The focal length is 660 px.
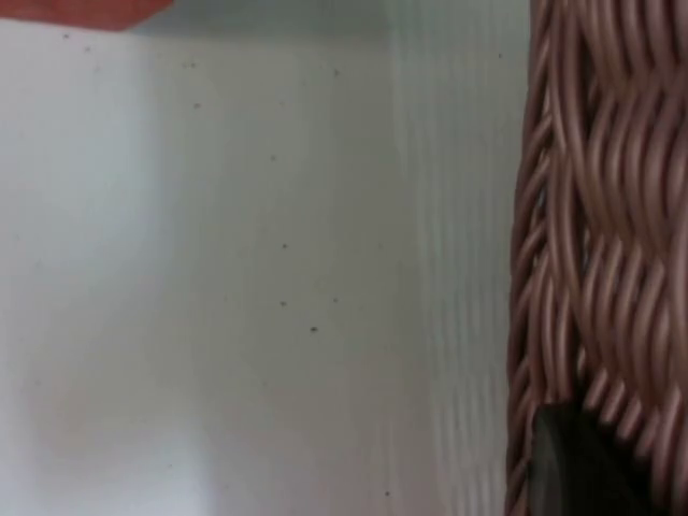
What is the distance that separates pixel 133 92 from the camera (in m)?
0.12

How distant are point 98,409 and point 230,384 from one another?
26 mm

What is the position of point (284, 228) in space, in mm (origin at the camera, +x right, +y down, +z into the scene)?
(-14, -9, 141)

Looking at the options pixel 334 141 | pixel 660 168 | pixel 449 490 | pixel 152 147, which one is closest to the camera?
pixel 660 168

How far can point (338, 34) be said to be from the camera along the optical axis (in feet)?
0.48

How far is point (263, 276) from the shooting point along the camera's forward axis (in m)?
0.14

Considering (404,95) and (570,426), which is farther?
(404,95)

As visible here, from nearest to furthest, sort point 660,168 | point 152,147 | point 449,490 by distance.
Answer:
1. point 660,168
2. point 152,147
3. point 449,490

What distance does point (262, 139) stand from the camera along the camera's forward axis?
0.14 metres

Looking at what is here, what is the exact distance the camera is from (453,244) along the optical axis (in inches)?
6.41

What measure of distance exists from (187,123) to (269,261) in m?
0.03

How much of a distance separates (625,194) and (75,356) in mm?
97

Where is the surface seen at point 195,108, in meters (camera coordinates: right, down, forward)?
(-0.030, -0.031, 0.129)

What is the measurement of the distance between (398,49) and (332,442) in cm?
9.3

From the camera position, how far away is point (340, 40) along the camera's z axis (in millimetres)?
147

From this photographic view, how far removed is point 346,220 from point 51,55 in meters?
0.07

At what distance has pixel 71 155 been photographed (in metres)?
0.12

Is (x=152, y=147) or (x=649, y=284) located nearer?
(x=649, y=284)

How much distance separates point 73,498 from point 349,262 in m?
0.07

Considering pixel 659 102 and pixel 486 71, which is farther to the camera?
pixel 486 71

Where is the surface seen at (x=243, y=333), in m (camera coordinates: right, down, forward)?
(-0.022, 0.013, 0.137)

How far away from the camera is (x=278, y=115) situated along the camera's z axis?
13.9cm

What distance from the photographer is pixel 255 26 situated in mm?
135
